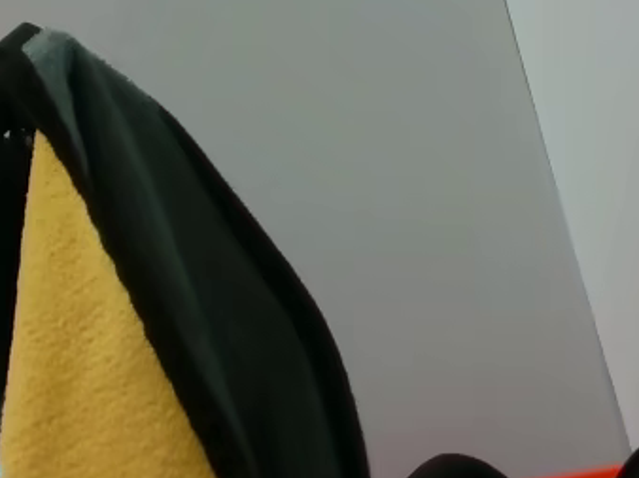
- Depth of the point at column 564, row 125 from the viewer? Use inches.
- 32.5 in.
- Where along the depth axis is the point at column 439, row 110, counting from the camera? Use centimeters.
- 83.1 cm.
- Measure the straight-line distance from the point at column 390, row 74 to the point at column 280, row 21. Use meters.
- 0.088 m.
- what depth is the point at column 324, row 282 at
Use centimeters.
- 79.3 cm.
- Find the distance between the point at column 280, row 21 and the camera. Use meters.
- 0.811 m.
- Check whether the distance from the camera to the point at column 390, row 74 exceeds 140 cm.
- Nope.
